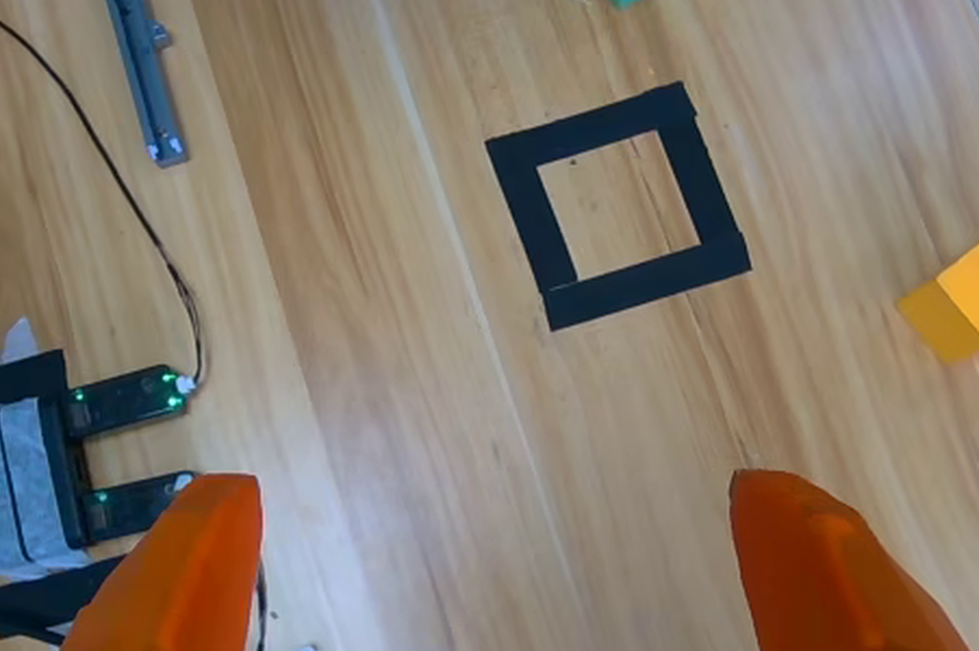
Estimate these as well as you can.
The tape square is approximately 4 inches in width.
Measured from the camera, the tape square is 16 inches away.
